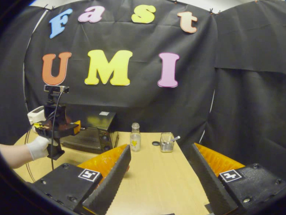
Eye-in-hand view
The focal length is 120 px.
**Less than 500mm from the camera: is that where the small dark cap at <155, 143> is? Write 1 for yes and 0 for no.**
0

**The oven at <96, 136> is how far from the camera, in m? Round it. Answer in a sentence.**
The distance from the camera to the oven at <96, 136> is 0.55m.

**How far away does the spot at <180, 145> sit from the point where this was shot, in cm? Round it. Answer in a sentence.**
The depth of the spot at <180, 145> is 107cm.

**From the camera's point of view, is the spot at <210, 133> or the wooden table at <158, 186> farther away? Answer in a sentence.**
For the wooden table at <158, 186> versus the spot at <210, 133>, the deeper object is the spot at <210, 133>.

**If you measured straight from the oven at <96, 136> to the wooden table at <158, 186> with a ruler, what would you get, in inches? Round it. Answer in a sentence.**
Measured in 3D, the distance from the oven at <96, 136> to the wooden table at <158, 186> is 15in.

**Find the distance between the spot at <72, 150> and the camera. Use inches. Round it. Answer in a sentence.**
Looking through the camera, the spot at <72, 150> is about 23in away.

